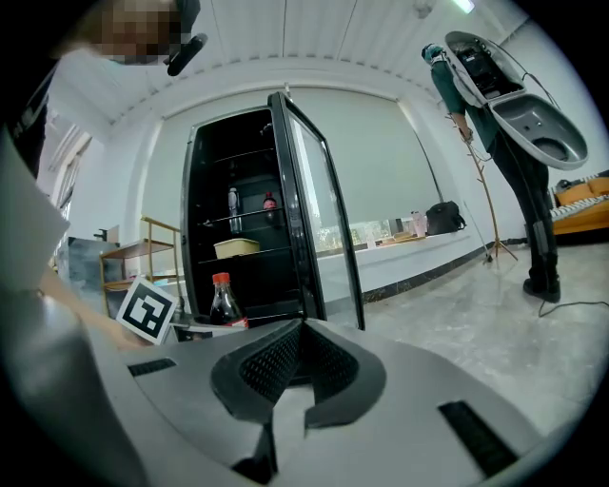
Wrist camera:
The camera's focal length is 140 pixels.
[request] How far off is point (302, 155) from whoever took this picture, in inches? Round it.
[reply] Roughly 19 inches from the viewpoint.
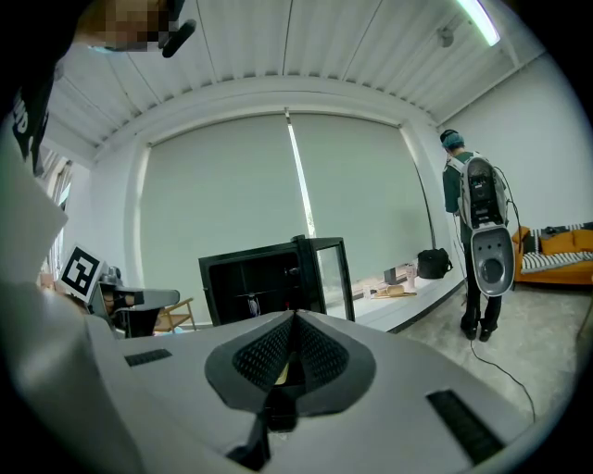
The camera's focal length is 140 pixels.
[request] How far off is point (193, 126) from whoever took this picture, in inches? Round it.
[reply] Roughly 43 inches from the viewpoint.
